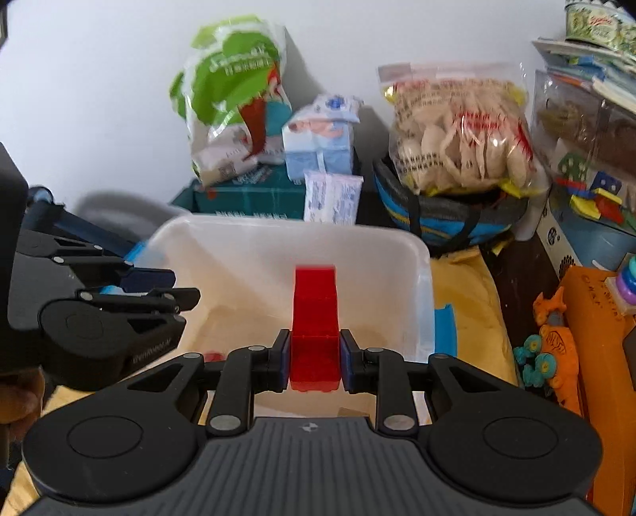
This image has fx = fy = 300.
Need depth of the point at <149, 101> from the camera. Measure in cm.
48.2
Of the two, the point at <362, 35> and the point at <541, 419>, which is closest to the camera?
point at <541, 419>
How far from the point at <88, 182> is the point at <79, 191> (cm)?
6.4
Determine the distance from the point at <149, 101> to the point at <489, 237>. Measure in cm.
67.9
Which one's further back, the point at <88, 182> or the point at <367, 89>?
point at <88, 182>
